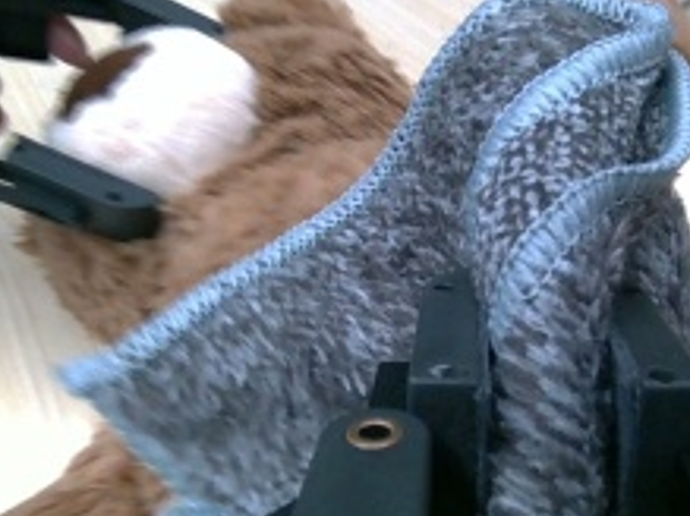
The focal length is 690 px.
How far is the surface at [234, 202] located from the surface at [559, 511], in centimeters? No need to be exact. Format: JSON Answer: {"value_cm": 14}
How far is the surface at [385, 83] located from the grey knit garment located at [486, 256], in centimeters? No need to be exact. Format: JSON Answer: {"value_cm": 14}
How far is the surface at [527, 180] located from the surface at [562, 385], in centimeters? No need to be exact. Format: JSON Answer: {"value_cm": 3}
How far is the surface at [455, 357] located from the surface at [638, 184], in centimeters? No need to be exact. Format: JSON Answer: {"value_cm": 4}
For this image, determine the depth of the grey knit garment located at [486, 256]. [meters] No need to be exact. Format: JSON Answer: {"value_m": 0.09}
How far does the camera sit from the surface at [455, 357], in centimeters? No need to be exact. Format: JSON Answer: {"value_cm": 8}
